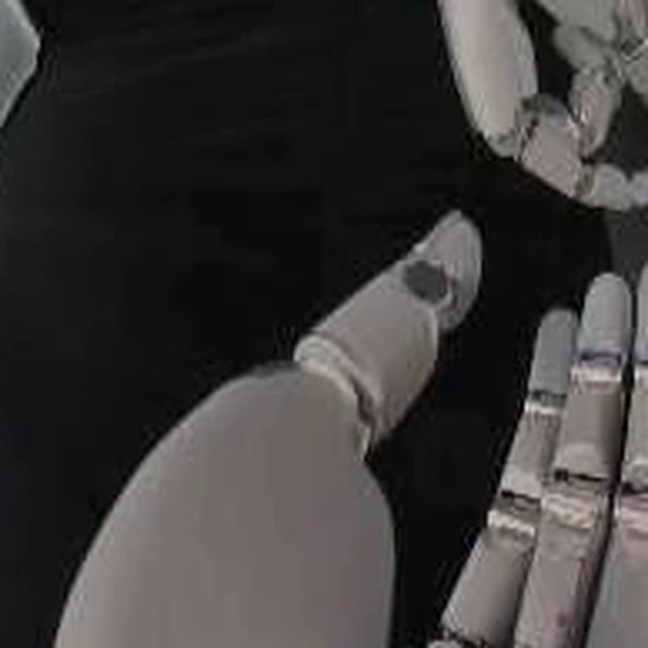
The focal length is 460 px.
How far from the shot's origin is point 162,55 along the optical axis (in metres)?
1.366

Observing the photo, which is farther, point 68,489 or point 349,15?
point 349,15

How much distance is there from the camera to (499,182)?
32.04 inches

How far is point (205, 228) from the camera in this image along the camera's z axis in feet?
3.168

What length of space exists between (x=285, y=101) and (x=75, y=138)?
0.732 meters

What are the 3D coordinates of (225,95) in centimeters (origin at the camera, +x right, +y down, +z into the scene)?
(-27.2, -48.5, 116.0)

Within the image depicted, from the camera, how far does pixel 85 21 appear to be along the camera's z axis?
1594 millimetres

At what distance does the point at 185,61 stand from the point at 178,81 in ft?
0.271

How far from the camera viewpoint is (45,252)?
3.684 ft

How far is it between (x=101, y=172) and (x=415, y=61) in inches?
33.71

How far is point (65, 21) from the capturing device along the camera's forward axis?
1584mm

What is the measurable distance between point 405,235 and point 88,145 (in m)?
1.024

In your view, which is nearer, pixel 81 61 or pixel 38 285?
pixel 38 285

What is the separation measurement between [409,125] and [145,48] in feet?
3.350

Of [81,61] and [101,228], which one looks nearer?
[101,228]

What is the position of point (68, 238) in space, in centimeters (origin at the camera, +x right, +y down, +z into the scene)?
(-67.5, -19.0, 111.0)

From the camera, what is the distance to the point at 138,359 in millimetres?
876

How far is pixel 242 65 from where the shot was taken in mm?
1202

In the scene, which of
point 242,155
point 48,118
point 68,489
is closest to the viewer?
point 68,489

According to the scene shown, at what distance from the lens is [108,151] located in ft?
3.985

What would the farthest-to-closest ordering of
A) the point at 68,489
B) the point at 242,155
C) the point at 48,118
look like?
the point at 48,118, the point at 242,155, the point at 68,489

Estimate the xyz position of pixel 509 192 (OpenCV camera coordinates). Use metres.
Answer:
(0.342, -0.208, 0.797)

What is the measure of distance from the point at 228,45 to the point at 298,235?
69.9 centimetres
